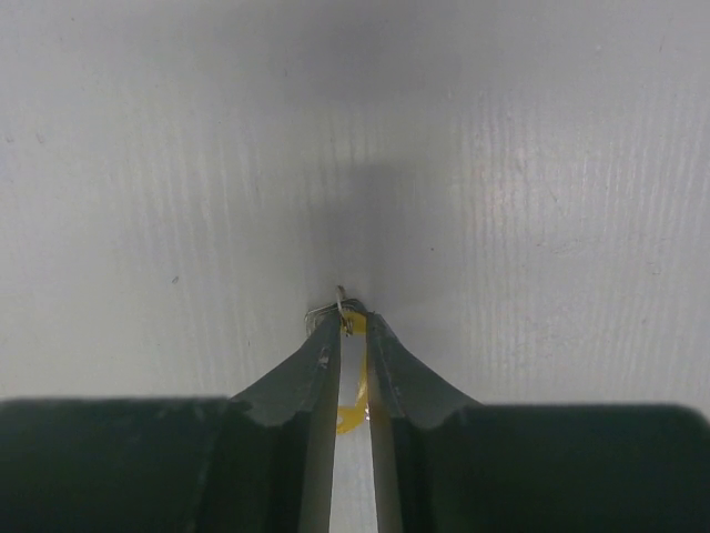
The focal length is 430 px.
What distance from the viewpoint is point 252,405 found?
2.86 inches

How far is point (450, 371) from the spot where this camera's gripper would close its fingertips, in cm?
4.2

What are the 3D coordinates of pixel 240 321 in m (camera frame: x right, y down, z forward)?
(-0.044, 0.018, 0.162)

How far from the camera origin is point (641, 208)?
13.4 cm

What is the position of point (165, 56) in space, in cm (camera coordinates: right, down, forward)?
(-6.1, -7.0, 13.8)

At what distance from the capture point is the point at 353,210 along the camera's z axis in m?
0.145

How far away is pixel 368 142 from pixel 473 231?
0.147 ft

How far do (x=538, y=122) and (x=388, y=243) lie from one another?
59 millimetres

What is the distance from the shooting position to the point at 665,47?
12.2cm

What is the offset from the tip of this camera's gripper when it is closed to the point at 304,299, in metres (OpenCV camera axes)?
(-0.017, -0.008, 0.007)

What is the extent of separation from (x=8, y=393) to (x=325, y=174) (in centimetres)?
16.9

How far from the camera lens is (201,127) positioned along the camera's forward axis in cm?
14.3

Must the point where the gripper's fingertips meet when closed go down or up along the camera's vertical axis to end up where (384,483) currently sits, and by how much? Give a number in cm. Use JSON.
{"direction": "down", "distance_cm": 1.8}

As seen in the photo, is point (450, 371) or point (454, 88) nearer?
point (454, 88)

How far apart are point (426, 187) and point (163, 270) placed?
0.100 metres

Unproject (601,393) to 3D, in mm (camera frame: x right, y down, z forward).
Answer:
(88, 43, 154)

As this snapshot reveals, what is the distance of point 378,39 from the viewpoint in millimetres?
130

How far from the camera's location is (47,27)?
140mm

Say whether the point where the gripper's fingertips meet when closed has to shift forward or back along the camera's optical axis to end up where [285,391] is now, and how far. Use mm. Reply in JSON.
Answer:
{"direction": "back", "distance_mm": 68}

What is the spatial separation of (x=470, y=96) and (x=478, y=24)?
1.9 centimetres

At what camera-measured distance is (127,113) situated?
145mm

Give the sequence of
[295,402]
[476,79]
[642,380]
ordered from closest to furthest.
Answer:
[295,402] → [476,79] → [642,380]

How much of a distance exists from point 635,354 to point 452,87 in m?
0.109

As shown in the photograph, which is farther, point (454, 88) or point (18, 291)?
point (18, 291)

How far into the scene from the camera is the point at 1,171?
156 millimetres

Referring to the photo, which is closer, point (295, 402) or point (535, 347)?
point (295, 402)

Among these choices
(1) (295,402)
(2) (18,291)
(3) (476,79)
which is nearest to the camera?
(1) (295,402)
